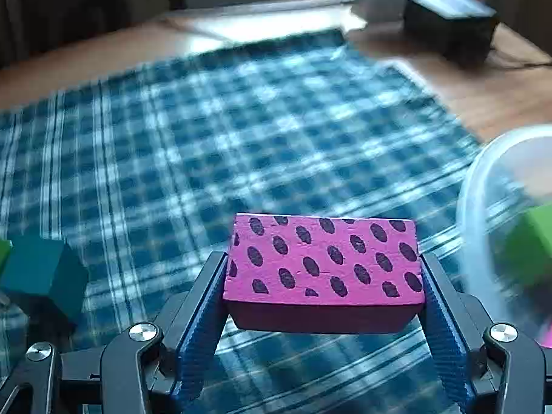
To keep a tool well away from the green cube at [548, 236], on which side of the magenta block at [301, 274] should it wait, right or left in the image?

left

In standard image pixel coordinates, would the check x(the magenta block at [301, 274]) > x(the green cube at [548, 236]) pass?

no

